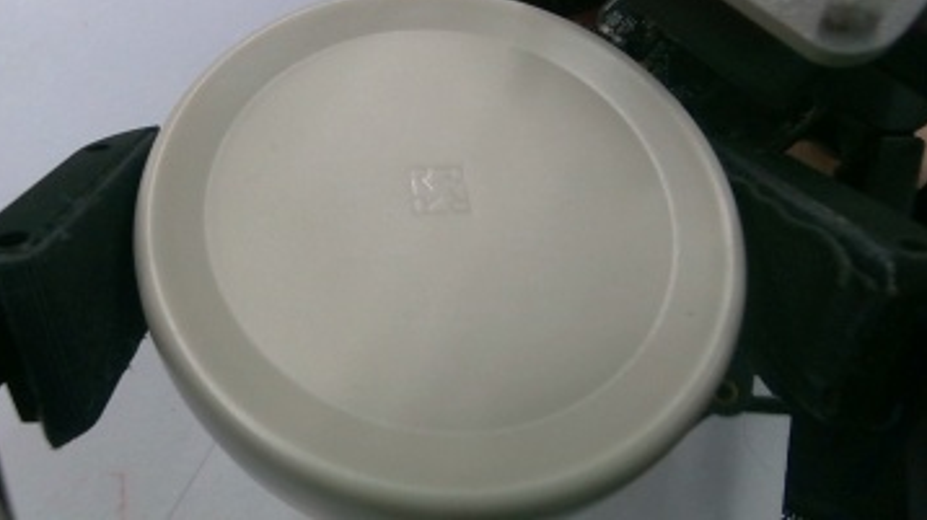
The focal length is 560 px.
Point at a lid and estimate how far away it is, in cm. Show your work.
Location: (436, 210)
Endpoints: (138, 253), (739, 253)
Size in the image = 739 − 138 = 601 px
Physical size ≈ 8.1 cm
Depth = focal length × physical size / size in the image = 560 × 8.1 / 601 = 7.5 cm
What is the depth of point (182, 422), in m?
0.218
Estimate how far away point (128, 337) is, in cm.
8.2
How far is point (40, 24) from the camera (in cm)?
33.2
